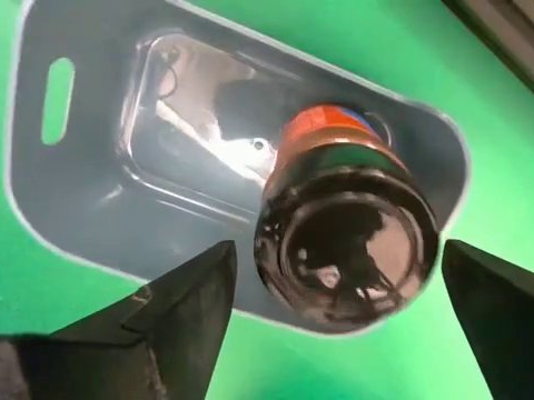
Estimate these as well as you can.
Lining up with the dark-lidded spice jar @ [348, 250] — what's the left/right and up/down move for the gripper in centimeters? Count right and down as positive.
[-0.3, -1.6]
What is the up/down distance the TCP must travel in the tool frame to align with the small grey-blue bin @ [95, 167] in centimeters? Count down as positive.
-1.3
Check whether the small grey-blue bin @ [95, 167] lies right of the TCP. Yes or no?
no
